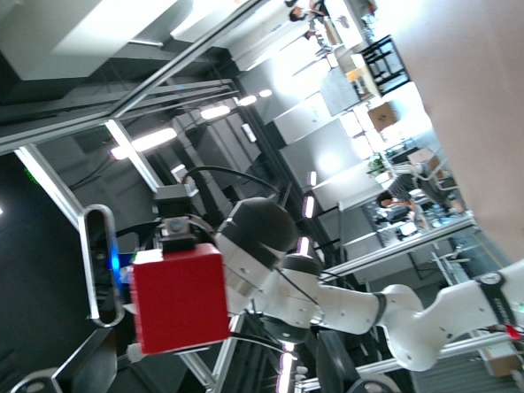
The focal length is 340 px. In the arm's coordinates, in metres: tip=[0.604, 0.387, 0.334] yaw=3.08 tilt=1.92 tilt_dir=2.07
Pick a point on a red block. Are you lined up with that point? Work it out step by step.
Red block: at (180, 296)
Spot straight below the gripper: right of the picture
Error right in the picture ≈ 0.062 m (as if seen from straight overhead; perspective puts the point's pixel left of the landing spot)
Error up in the picture ≈ -0.090 m
Picture right, in the arm's axes = (cos(yaw), sin(yaw)) = (cos(3.08), sin(3.08)) = (-0.998, 0.062)
Picture up, in the arm's axes = (-sin(yaw), cos(yaw)) = (-0.062, -0.998)
Move = error right * picture right + error up * picture up = 0.062 * (-0.998, 0.062) + (-0.090) * (-0.062, -0.998) = (-0.056, 0.094) m
Goal = tip + move = (0.604, 0.387) + (-0.056, 0.094) = (0.548, 0.481) m
Length of the move = sqrt((-0.056)^2 + 0.094^2) = 0.109 m
Lined up (within 0.02 m)? 0.109 >= 0.02, so no
